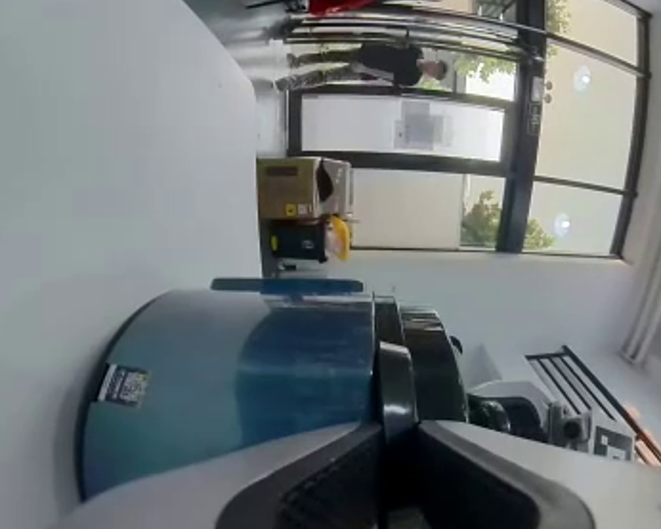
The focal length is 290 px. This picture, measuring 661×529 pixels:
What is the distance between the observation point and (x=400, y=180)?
308.4cm

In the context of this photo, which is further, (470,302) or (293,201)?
(470,302)

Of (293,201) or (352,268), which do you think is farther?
(352,268)

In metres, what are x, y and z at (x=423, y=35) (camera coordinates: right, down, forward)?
(0.861, -2.517, 2.558)

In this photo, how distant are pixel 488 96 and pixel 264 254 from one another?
9.562 ft

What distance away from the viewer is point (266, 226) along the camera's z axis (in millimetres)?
2731

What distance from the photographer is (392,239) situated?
10.824 feet

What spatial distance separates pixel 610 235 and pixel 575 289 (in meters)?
1.02

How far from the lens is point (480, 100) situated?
8.731 ft

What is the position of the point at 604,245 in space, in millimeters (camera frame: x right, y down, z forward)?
(3776, -330, 2870)

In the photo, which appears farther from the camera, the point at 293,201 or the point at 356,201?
the point at 356,201

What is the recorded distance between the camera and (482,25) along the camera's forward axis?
7.848 feet

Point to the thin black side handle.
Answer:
(398,526)

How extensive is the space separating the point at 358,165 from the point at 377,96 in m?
0.78

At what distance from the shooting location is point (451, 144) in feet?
9.41

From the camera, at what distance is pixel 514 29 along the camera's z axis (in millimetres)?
2311

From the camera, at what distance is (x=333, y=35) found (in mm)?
2711

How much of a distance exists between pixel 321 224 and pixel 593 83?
12.385ft
